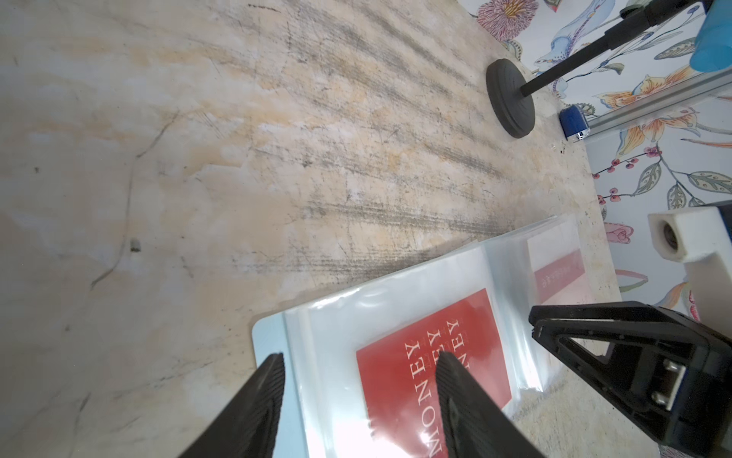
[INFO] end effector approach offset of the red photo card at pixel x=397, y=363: 1.9 inches
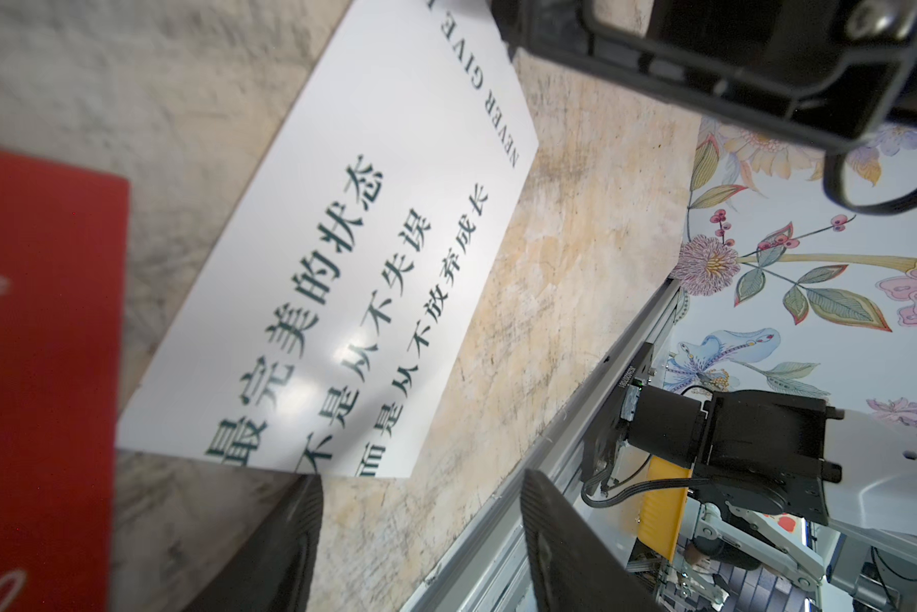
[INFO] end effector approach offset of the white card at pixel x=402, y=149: 1.7 inches
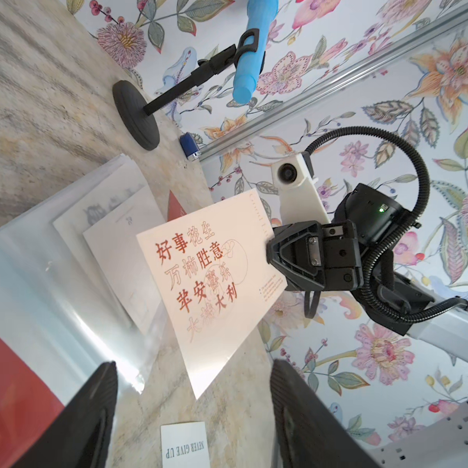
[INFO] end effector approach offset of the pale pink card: 3.2 inches
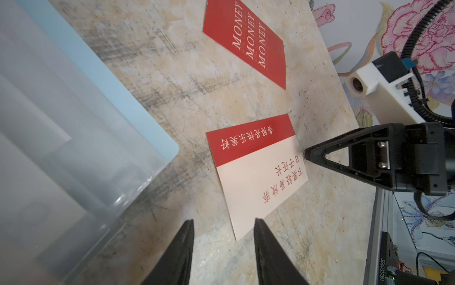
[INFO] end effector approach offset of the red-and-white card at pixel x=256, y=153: 3.4 inches
